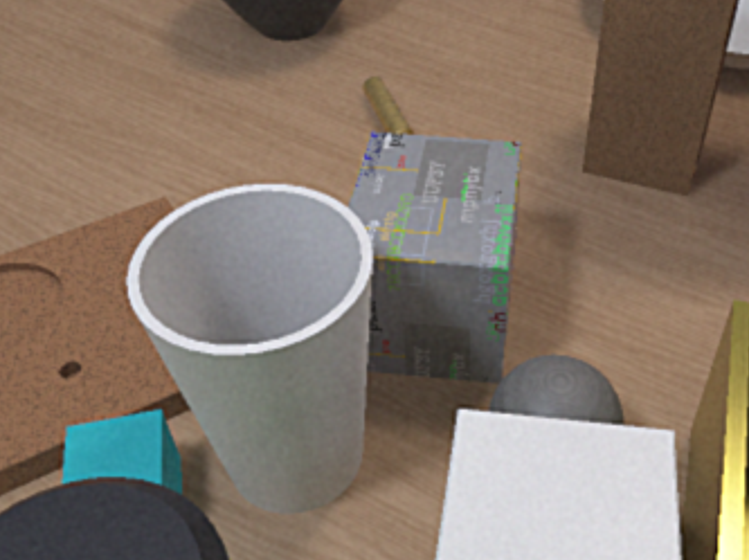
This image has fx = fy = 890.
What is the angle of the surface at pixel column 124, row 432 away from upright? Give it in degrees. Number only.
90
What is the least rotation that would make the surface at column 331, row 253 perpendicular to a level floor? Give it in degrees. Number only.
6
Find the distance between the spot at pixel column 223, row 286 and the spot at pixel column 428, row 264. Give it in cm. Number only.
6.8
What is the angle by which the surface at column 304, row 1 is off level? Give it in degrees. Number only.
64
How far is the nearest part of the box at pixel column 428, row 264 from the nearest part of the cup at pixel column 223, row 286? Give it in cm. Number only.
1.1
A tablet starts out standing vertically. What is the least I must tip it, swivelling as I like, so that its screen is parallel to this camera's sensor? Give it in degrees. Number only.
45
